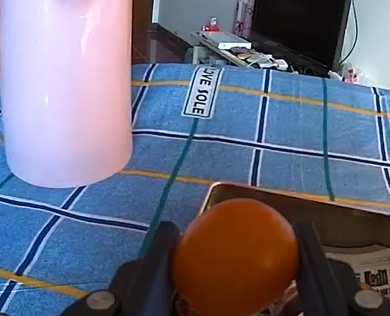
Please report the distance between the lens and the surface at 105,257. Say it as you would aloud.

Twenty-five centimetres.

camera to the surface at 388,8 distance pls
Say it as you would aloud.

One hundred forty centimetres.

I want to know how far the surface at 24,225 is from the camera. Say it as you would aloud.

Twenty-seven centimetres.

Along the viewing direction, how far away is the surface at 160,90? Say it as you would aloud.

Forty-five centimetres.

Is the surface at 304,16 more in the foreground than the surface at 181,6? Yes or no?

Yes.

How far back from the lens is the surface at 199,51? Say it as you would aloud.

Two hundred forty-eight centimetres.

